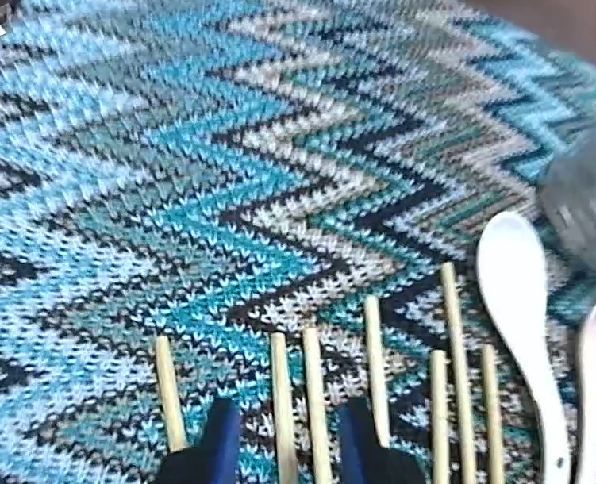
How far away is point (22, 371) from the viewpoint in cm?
14.1

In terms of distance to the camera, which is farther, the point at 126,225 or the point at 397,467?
the point at 126,225

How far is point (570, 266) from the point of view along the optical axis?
237 mm

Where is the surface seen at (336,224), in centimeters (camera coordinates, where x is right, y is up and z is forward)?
(1.6, 0.7, 20.0)

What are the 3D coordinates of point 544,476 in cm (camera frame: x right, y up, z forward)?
(10.5, -9.7, 16.9)

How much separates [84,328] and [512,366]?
175 mm

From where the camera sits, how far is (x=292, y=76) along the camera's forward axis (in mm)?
232

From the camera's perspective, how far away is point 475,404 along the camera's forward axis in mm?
183

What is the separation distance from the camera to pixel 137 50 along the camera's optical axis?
215 millimetres

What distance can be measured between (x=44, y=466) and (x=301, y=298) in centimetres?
11.0

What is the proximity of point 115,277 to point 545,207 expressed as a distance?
0.708 ft

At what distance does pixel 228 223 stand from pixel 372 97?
4.25 inches

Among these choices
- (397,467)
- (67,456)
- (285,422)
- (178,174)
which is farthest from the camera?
(178,174)

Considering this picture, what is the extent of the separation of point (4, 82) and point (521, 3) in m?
1.017

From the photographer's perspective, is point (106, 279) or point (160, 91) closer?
point (106, 279)

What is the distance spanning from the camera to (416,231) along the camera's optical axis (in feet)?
0.692

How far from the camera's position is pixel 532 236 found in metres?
0.212

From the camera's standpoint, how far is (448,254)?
0.211m

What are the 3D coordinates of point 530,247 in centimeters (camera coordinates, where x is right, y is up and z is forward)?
(10.9, -0.1, 21.0)

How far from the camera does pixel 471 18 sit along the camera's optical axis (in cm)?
30.8

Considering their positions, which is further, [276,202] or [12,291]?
[276,202]

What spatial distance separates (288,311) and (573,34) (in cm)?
98.9

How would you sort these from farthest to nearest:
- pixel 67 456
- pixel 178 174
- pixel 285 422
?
pixel 178 174 → pixel 285 422 → pixel 67 456
